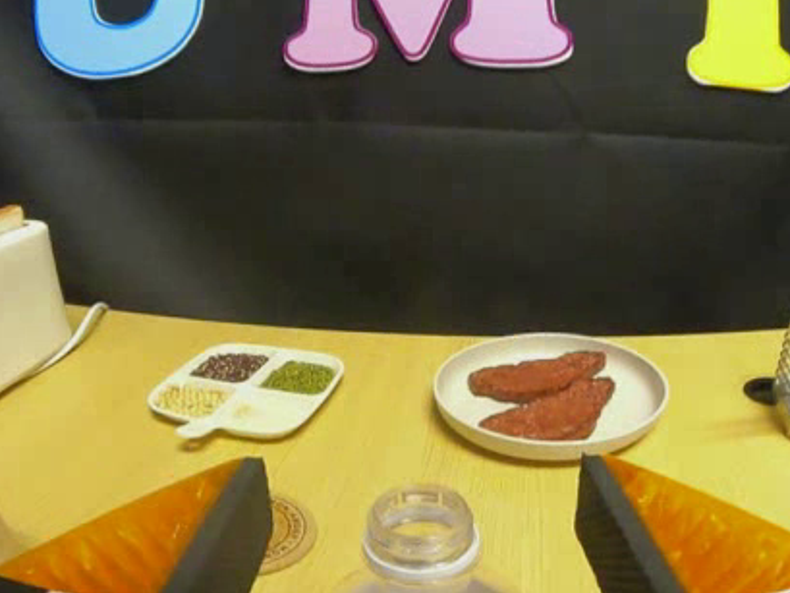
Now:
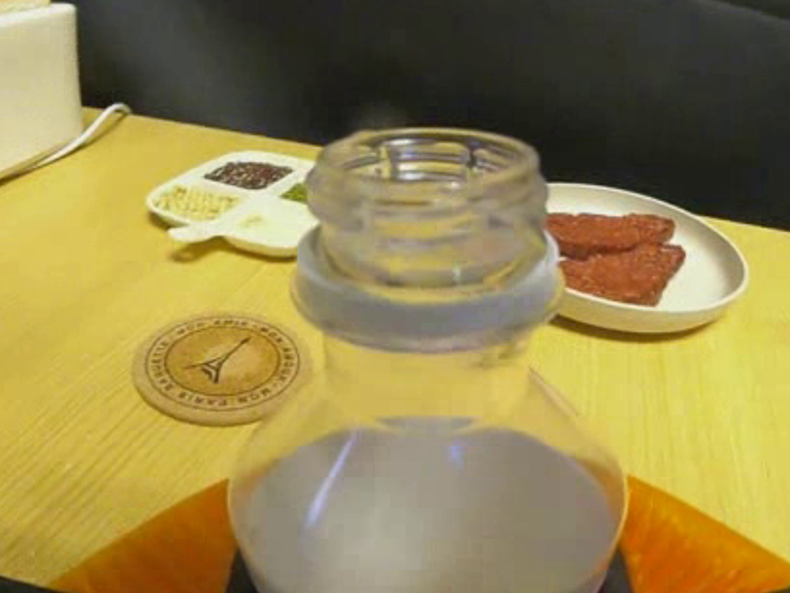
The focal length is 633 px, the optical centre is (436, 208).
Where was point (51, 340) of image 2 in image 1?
hidden
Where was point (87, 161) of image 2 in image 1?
[84, 361]
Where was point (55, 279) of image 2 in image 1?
[91, 476]
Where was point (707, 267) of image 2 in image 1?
[636, 390]
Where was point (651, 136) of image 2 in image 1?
[582, 267]
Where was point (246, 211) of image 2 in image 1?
[235, 402]
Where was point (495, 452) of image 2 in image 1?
out of view
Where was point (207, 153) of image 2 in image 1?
[190, 348]
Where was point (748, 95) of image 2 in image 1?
[662, 214]
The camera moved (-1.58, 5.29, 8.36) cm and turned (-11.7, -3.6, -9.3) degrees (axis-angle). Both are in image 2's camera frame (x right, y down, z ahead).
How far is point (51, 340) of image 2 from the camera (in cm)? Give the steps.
Match in image 1: hidden, so can't triangulate
Depth ≈ 29.6 cm
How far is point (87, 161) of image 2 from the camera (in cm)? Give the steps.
Match in image 1: (84, 361)
Lens distortion: too large to triangulate
Depth ≈ 58.5 cm
